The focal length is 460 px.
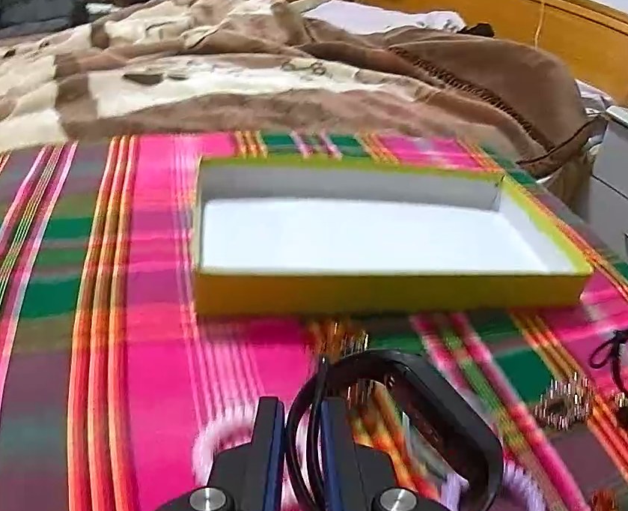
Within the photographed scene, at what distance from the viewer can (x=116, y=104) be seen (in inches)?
27.27

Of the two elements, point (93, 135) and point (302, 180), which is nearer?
point (302, 180)

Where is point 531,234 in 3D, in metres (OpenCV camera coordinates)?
(0.191, -0.021, 0.373)

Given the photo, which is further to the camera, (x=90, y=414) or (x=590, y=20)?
(x=590, y=20)

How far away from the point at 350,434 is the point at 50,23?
2386mm

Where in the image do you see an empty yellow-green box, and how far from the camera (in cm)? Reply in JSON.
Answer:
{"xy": [386, 284], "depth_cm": 26.1}

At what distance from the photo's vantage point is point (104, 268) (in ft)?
0.900

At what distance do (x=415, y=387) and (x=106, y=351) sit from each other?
16.7cm

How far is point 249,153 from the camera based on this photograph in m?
0.444

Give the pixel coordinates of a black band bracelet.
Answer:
(461, 426)

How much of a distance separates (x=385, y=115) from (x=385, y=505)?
0.794 m

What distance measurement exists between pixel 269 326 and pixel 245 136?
0.920ft

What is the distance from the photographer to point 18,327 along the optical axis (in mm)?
221

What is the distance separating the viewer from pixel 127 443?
18.0cm

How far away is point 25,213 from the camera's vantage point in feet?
1.026

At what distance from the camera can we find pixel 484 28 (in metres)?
1.208

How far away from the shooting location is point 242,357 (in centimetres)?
23.4

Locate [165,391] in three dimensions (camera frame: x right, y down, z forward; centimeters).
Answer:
(-7.2, 6.5, 20.7)

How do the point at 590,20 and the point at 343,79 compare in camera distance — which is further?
the point at 590,20
